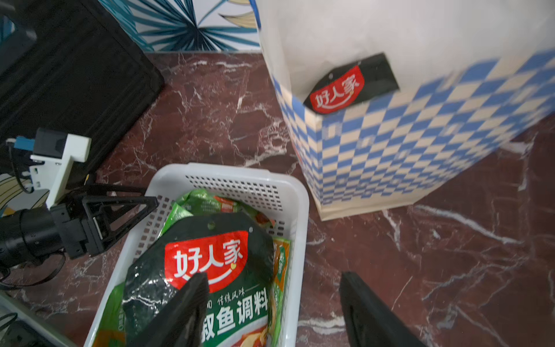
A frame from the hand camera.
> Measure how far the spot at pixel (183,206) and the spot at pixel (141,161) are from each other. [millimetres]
270 mm
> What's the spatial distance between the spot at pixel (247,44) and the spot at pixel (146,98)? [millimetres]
318 mm
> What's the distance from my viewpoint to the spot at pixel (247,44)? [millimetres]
570 mm
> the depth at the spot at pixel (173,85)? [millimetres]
578 mm
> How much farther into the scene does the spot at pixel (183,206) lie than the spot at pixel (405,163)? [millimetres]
144 mm
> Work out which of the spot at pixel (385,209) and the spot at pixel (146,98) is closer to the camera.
the spot at pixel (385,209)
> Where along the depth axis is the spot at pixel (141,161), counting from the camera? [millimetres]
494 mm
